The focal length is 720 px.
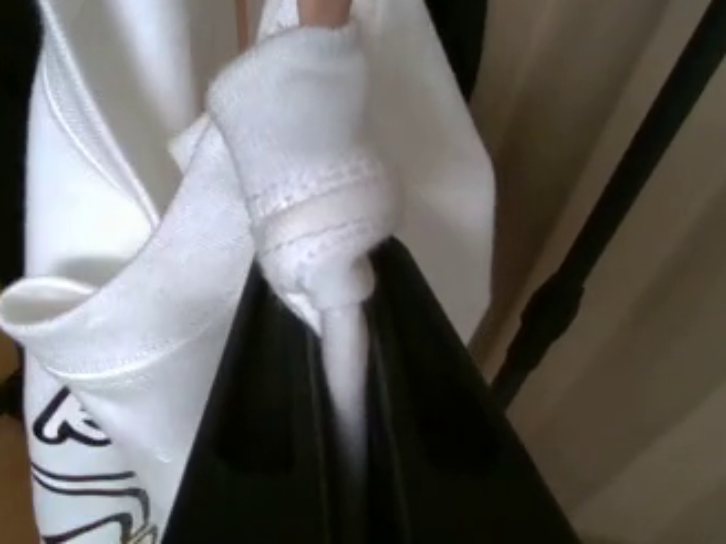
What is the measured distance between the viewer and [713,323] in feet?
2.591

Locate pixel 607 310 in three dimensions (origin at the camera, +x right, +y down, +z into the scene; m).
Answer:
(0.280, 0.045, 0.855)

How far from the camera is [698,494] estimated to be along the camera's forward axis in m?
0.936

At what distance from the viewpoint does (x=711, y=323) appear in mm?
791

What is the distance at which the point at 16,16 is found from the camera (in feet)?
1.589

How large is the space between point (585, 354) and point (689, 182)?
27.7cm

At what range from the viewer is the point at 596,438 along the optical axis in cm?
98.2

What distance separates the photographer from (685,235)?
0.749 m

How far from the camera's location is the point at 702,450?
2.935ft

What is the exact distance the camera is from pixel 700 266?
0.758 m

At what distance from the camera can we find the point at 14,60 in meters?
0.523

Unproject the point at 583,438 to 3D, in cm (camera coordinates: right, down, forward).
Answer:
(29.4, 22.6, 99.5)

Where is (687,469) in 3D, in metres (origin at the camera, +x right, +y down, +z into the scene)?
(0.398, 0.246, 0.922)
